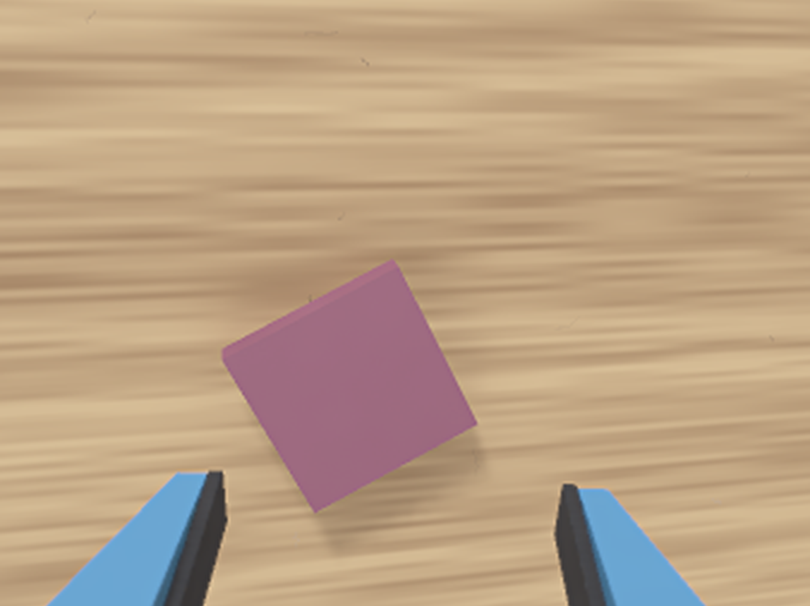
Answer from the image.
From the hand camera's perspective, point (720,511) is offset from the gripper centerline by 7.9 cm down.
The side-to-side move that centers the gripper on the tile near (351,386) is 1.2 cm left.
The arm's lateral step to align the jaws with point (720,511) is 9.5 cm right.
